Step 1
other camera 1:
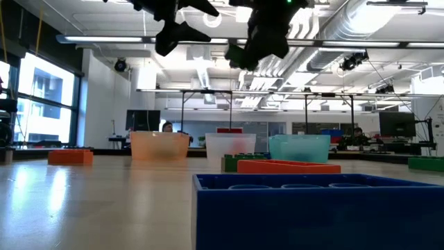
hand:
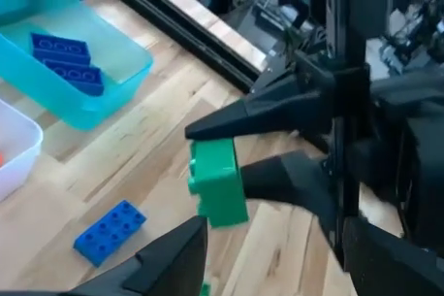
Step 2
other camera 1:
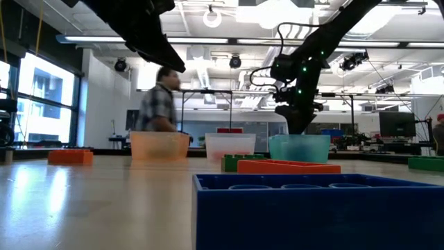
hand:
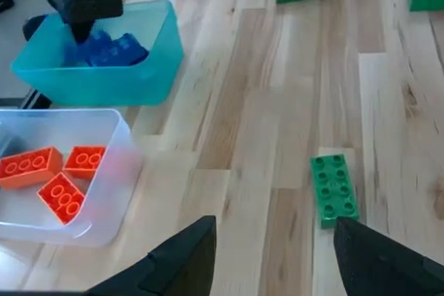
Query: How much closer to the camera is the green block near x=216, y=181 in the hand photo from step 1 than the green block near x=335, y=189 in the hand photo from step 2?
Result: 13 centimeters
